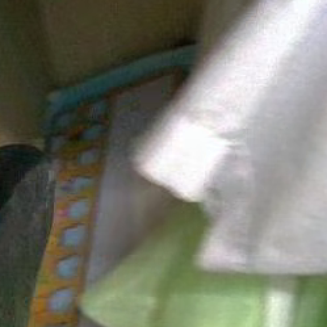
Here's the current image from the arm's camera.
[request] hey which is further back, the patterned board at (88, 254) or the point at (14, 154)
[reply] the patterned board at (88, 254)
[request] In terms of depth, which comes first from the camera: the point at (317, 297) or the point at (127, 282)?
[reply] the point at (317, 297)
[request] Hey, which is nearer the camera, the point at (101, 166) or the point at (288, 189)?
[reply] the point at (288, 189)
[request] What depth would a depth sensor at the camera report for the point at (255, 312)?
[reply] 0.322 metres
